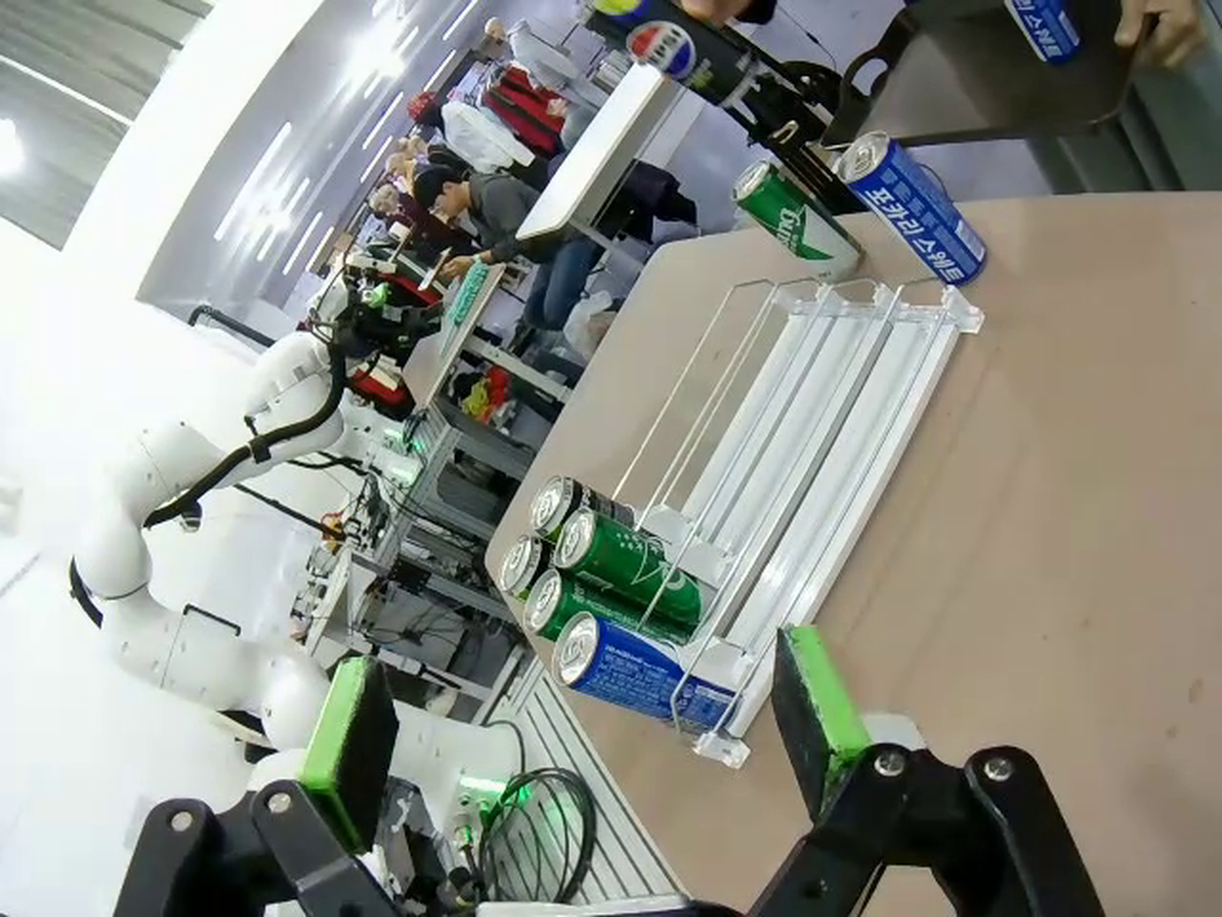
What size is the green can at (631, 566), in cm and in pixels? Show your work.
True size ~ 12.8 cm
Opposite edges: (561, 531), (701, 601)
Apparent size = sqrt((701 - 561)**2 + (601 - 531)**2) = 157 px
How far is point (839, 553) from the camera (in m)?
0.475
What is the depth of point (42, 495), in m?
3.094
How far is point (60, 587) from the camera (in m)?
2.993
